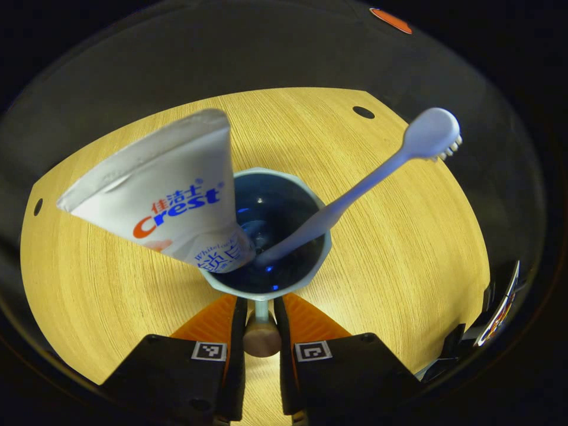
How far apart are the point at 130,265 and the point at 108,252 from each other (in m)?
0.052

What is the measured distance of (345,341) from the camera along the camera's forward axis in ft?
0.222

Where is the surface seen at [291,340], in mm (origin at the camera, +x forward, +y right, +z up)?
(76, 7, -74)

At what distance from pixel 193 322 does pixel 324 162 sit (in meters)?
0.285

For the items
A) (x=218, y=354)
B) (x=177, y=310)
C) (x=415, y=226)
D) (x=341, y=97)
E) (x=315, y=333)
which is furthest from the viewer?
(x=341, y=97)

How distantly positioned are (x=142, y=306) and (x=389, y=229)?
0.368 m

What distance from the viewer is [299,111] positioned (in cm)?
32.8

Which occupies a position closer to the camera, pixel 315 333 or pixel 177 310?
pixel 315 333

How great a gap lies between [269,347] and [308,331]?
24mm

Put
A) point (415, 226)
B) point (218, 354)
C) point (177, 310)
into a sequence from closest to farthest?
point (218, 354) < point (177, 310) < point (415, 226)

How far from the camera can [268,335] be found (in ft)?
0.267

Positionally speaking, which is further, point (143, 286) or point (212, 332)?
point (143, 286)

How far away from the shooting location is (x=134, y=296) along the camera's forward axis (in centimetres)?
16.8

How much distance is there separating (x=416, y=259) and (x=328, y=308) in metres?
0.172

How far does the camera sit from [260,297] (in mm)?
97

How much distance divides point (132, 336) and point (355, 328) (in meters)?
0.299

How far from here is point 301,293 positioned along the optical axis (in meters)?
0.202

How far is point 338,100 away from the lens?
36.7 cm

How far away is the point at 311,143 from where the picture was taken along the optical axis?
0.299 m

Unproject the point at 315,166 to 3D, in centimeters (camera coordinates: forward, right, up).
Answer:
(28.0, 5.0, 8.0)

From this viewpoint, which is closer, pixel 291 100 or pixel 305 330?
pixel 305 330

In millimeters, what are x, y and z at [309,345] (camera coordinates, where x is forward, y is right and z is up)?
(67, 14, -69)

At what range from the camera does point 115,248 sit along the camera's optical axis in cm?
18.8
